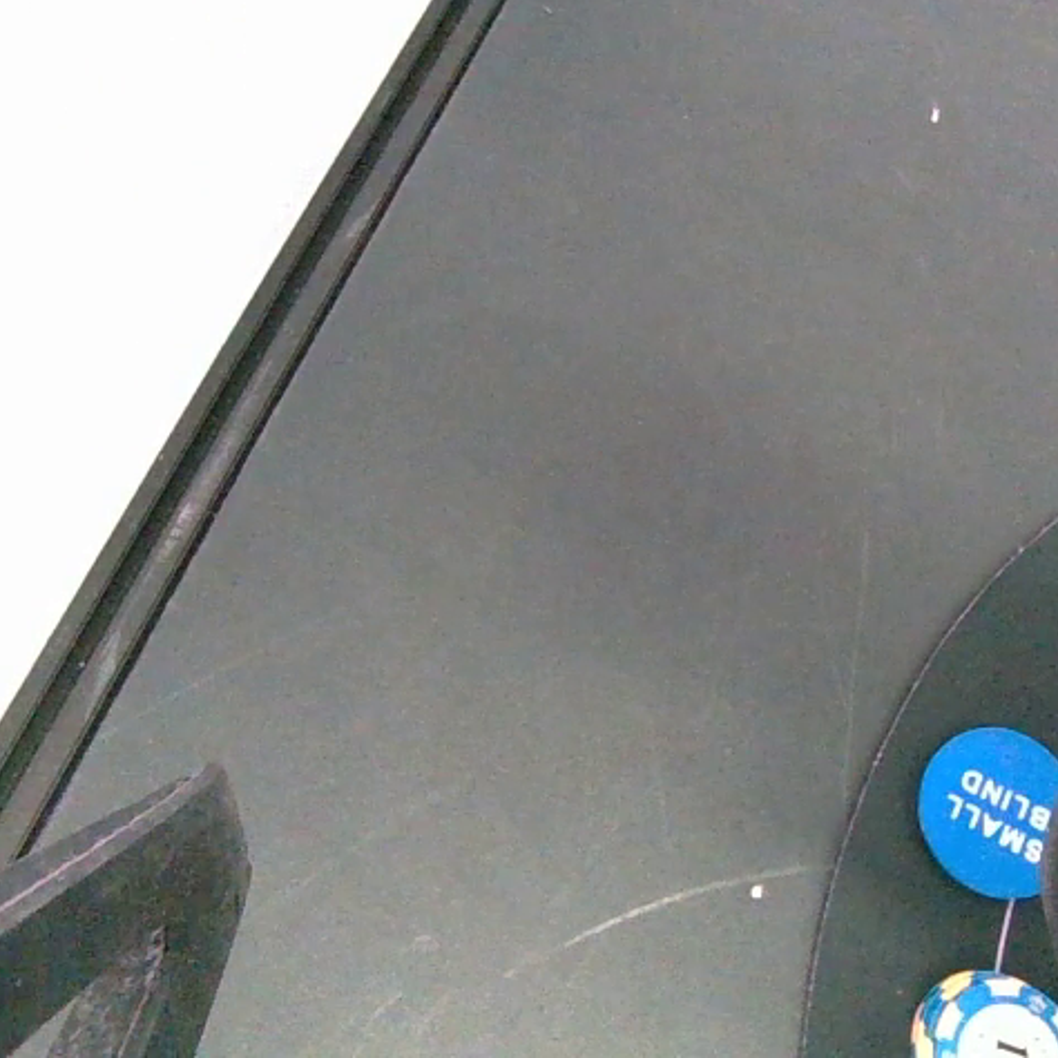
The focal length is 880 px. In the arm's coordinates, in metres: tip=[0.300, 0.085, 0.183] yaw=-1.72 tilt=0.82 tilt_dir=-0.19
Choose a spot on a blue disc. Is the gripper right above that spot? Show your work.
Blue disc: pixel (992, 784)
Spot straight below the gripper: (628, 857)
Gap right in the picture ≈ 0.108 m
Gap up in the picture ≈ 0.021 m
Picture right, in the arm's axes = (cos(yaw), sin(yaw)) = (cos(-1.72), sin(-1.72)) = (-0.149, -0.989)
Picture up, in the arm's axes = (-sin(yaw), cos(yaw)) = (0.989, -0.149)
Move = gap right * picture right + gap up * picture up = 0.108 * (-0.149, -0.989) + 0.021 * (0.989, -0.149) = (0.005, -0.110) m
Target = tip + move = (0.300, 0.085) + (0.005, -0.110) = (0.305, -0.025) m
Distance to move = sqrt(0.005^2 + (-0.110)^2) = 0.110 m
Lined up (within 0.02 m)? 0.110 >= 0.02, so no
